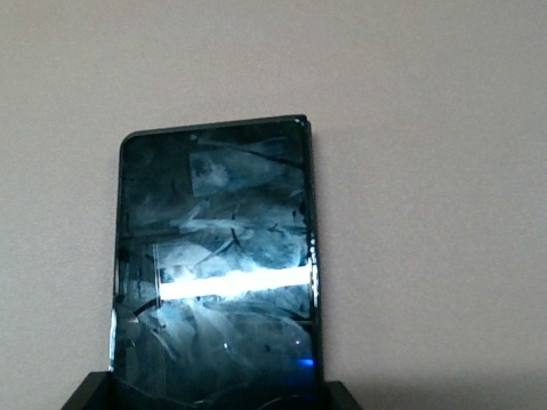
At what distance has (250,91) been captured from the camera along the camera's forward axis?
0.18 m

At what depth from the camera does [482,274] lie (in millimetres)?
155

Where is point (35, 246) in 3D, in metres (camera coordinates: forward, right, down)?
(0.169, -0.094, 0.016)

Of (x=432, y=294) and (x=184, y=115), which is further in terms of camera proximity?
(x=184, y=115)

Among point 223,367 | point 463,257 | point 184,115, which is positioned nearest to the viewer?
point 223,367

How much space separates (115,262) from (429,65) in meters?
0.14

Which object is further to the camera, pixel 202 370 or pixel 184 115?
pixel 184 115

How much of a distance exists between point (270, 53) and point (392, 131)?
0.195 ft

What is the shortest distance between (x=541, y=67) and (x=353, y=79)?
0.07 meters

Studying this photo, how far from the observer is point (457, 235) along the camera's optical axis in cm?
15.9

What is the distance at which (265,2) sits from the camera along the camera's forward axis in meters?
0.19

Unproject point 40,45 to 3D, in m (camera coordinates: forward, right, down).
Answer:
(0.195, -0.104, -0.071)

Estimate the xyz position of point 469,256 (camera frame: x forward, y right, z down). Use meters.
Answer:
(0.157, 0.069, 0.018)

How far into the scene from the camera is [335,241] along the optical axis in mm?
162

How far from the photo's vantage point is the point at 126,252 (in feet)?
0.49

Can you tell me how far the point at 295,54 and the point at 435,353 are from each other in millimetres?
125

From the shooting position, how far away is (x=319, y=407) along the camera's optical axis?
0.13m

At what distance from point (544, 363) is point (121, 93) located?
18.6 cm

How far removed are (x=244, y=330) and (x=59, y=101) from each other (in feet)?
0.42

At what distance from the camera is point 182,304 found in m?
0.14

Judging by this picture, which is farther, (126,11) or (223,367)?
(126,11)

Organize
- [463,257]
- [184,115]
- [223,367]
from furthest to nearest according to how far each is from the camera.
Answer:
[184,115], [463,257], [223,367]

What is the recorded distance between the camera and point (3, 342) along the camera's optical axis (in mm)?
160
